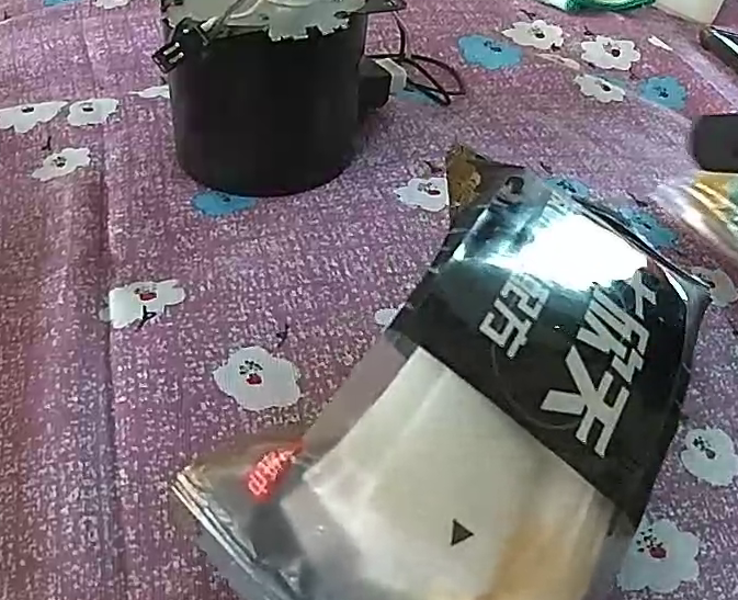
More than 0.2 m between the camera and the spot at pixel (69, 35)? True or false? true
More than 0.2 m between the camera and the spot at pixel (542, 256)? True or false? false
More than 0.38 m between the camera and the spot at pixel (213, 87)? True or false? false
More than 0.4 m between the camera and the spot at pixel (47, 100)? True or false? false
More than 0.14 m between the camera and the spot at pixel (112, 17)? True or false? true
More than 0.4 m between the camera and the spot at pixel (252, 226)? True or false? false
